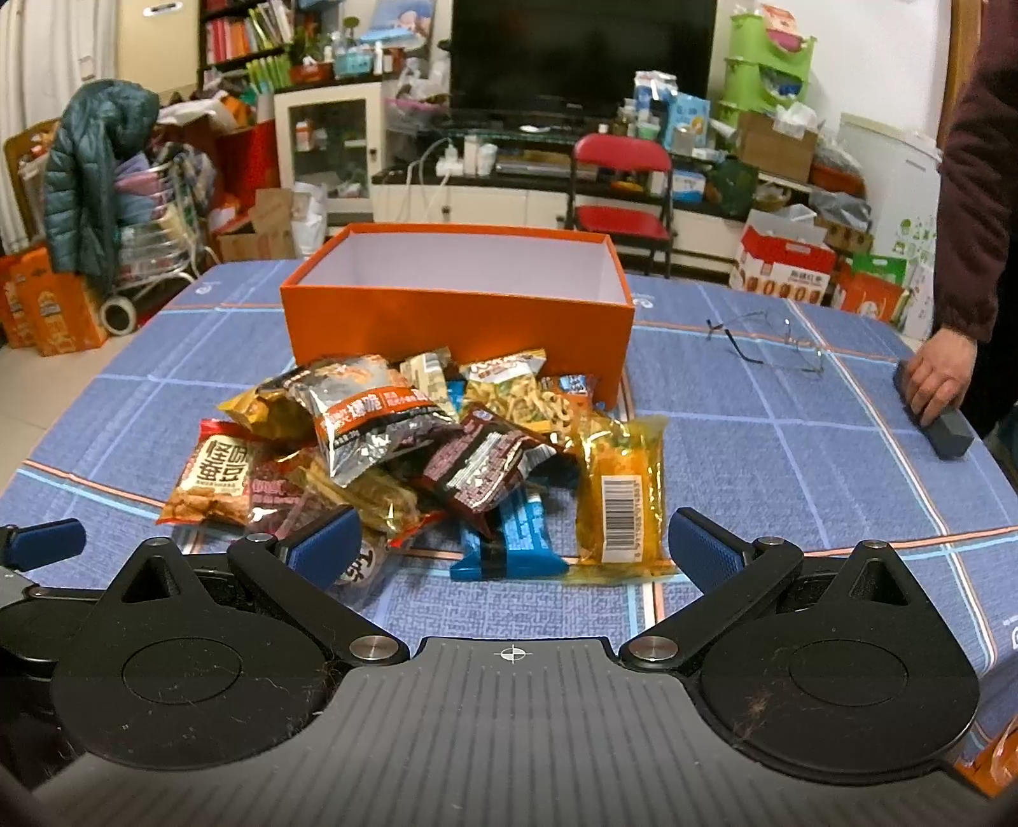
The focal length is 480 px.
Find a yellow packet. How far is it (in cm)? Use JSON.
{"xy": [620, 498], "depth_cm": 27.2}
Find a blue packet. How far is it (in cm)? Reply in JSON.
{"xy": [521, 552], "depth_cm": 26.7}
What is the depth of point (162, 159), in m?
1.04
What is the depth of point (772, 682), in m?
0.05
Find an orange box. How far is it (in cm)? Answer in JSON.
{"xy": [397, 291], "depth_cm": 34.3}
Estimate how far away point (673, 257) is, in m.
1.58
